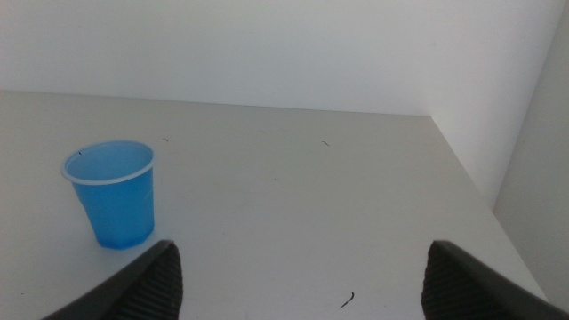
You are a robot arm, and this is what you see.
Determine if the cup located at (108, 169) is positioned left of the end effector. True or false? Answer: true
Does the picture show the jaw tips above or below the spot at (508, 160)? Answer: below
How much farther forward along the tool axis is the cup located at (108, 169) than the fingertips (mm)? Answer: ~232mm
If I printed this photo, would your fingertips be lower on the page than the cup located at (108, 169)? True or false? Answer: true
